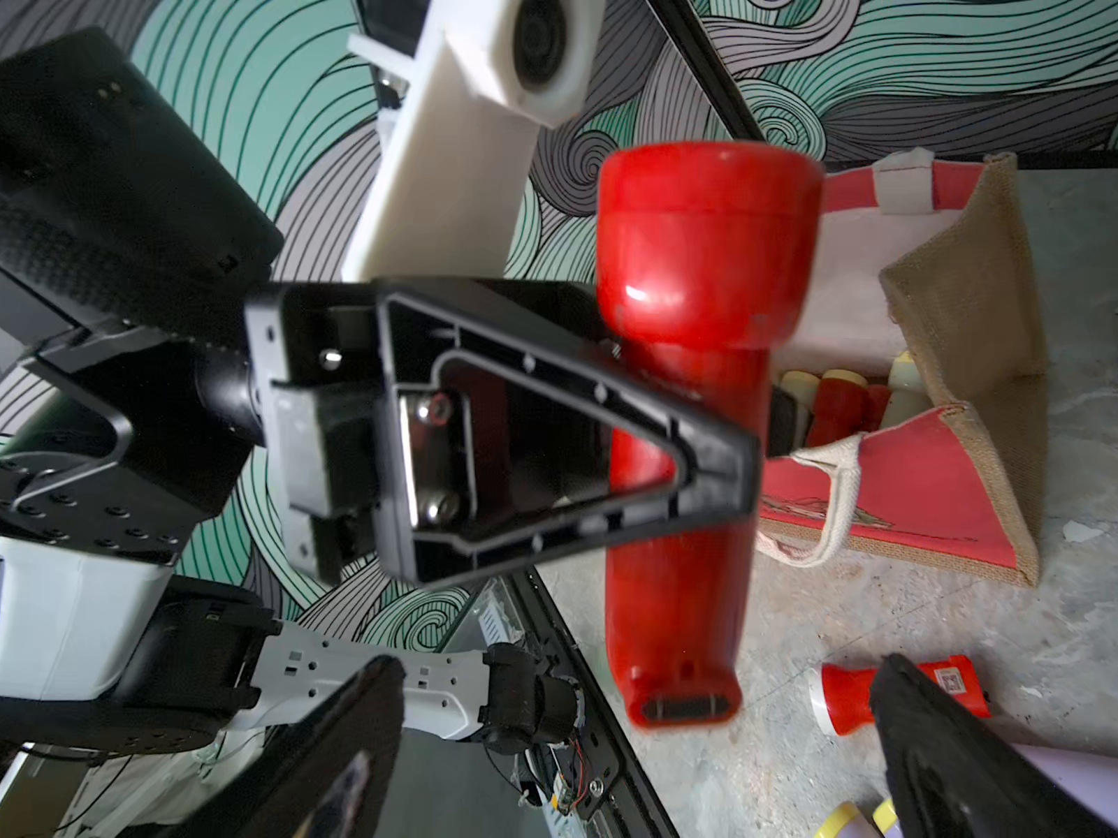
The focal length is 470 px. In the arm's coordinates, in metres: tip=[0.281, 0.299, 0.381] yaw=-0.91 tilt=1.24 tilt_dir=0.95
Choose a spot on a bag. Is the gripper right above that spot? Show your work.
Bag: at (959, 473)
Where the gripper would land: (681, 698)
Offset right in the picture ≈ 0.069 m
Offset up in the picture ≈ 0.124 m
Picture right, in the arm's axes = (cos(yaw), sin(yaw)) = (cos(-0.91), sin(-0.91)) = (0.614, -0.790)
Picture up, in the arm's axes = (-sin(yaw), cos(yaw)) = (0.790, 0.614)
Move = offset right × picture right + offset up × picture up = 0.069 × (0.614, -0.790) + 0.124 × (0.790, 0.614) = (0.140, 0.022) m
Target = tip + move = (0.281, 0.299) + (0.140, 0.022) = (0.421, 0.321) m
Length of the move = √(0.140² + 0.022²) = 0.142 m
Lined up (within 0.02 m)? 0.142 ≥ 0.02, so no
